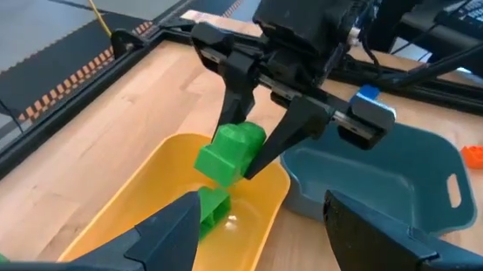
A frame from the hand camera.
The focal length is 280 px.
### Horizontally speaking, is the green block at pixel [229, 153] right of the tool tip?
no

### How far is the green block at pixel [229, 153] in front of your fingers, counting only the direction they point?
109 mm

